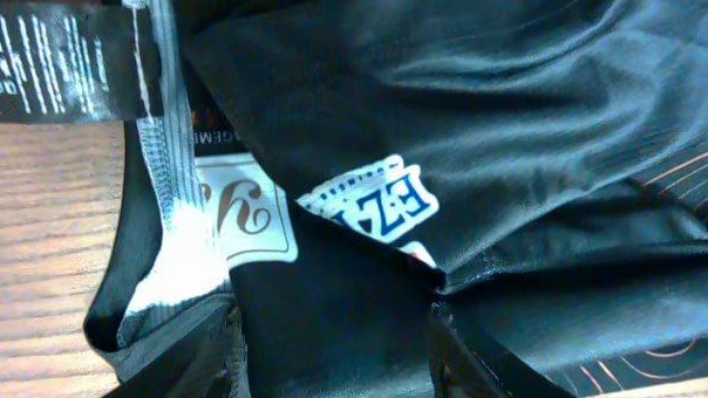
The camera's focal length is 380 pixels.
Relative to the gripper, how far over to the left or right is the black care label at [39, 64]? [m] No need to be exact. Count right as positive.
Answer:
-0.08
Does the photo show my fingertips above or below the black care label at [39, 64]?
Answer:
below
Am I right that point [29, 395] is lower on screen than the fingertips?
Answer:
yes
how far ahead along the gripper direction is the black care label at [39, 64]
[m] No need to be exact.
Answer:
0.03
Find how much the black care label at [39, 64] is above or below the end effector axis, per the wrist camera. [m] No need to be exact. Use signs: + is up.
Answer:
+0.06
